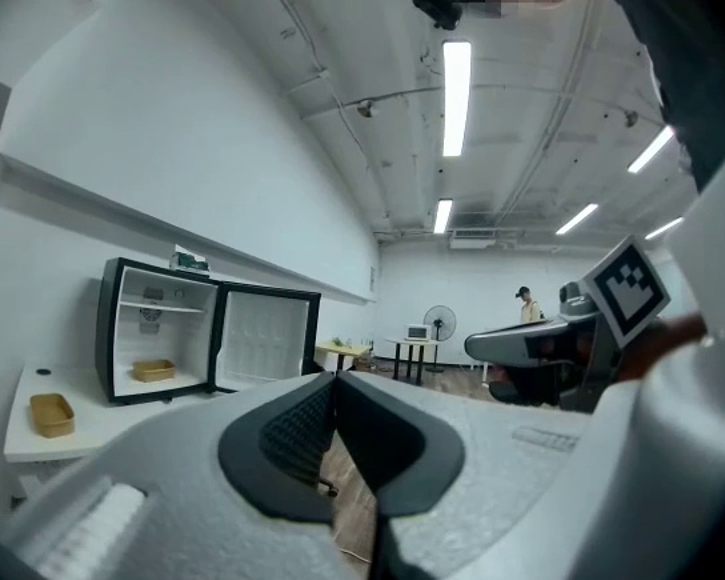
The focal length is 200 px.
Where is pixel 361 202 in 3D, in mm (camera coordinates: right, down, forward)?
(9, -1585, 3420)

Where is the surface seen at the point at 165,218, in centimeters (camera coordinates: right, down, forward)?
(-88.9, -31.6, 62.9)

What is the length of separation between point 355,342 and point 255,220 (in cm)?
304.0

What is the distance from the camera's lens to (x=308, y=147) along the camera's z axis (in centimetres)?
176.6

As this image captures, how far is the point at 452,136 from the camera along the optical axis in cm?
159.8

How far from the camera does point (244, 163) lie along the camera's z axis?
1033 mm

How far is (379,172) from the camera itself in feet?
9.266

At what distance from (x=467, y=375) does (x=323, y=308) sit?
3332mm

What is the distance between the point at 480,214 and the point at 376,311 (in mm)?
3311

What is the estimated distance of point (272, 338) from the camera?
740 millimetres

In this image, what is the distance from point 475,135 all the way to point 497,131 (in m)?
0.309

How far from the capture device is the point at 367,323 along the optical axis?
4573 mm

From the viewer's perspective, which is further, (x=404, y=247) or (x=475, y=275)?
(x=404, y=247)

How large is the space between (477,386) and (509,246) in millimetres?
3266

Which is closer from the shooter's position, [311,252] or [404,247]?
[311,252]

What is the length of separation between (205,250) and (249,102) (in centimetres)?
112.3

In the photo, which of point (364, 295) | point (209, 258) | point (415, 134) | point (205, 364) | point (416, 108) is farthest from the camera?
point (364, 295)

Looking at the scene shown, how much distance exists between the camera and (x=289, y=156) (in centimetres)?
148.8

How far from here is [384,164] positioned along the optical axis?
2657 millimetres

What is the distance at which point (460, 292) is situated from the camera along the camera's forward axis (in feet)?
15.248

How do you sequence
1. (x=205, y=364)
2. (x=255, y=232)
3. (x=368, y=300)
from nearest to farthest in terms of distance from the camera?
(x=205, y=364)
(x=255, y=232)
(x=368, y=300)

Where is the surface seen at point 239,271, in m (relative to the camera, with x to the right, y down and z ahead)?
(-0.872, -0.123, 1.264)

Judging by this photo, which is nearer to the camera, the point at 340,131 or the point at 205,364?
the point at 205,364
